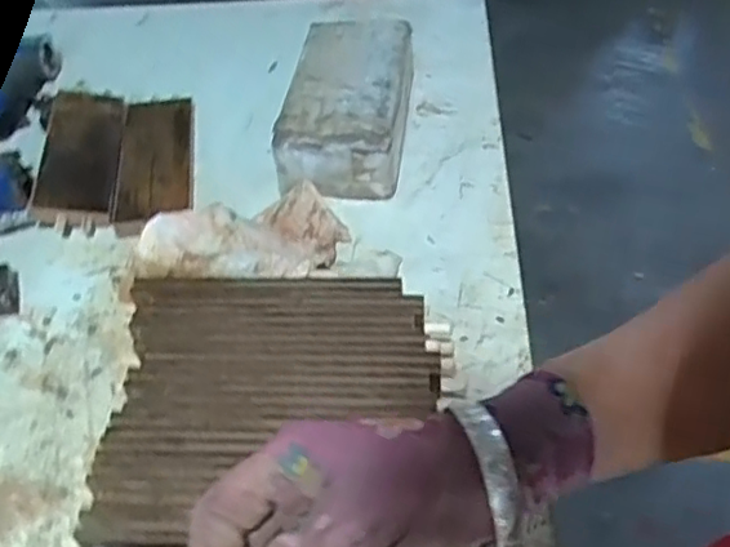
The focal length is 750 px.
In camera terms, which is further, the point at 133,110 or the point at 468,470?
the point at 133,110

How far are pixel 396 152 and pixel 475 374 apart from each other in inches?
8.58

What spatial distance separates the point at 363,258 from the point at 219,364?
18.3 cm

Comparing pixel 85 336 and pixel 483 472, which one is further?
pixel 85 336

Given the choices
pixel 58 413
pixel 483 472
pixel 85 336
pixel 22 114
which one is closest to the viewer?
pixel 483 472

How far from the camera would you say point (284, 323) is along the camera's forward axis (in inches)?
18.91

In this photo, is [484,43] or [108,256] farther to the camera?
[484,43]

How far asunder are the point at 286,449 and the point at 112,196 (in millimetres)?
448

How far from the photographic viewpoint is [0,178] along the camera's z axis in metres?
0.673

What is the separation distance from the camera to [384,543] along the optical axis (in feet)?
0.866

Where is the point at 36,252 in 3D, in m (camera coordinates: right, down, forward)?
(-0.284, -0.018, 0.647)

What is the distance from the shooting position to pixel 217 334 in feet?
1.570

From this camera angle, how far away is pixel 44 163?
69.7 centimetres

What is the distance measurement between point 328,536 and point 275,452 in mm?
41

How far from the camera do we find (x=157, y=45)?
2.958ft

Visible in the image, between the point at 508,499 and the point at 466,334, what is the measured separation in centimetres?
26.9

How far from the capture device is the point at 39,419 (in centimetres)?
51.9

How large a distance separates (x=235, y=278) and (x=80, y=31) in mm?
611

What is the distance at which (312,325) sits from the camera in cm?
47.6

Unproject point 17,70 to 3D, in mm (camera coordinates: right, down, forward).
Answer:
(-379, -222, 816)

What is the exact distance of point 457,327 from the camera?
54.8 centimetres

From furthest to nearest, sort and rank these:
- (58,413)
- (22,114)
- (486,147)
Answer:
(22,114) → (486,147) → (58,413)

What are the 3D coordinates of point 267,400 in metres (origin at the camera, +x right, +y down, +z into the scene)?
(-0.057, 0.075, 0.440)
